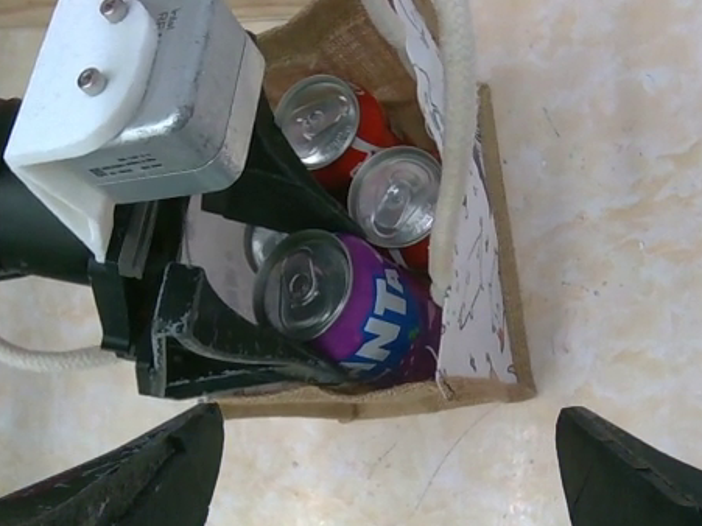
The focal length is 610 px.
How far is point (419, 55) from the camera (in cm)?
27.7
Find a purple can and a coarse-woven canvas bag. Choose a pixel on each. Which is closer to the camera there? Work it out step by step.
Purple can: at (329, 293), depth ≈ 26.2 cm
Coarse-woven canvas bag: at (332, 38), depth ≈ 31.8 cm
Compare the depths: 26.2 < 31.8
Closer: purple can
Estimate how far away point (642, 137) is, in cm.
38.5
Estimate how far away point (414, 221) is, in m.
0.308
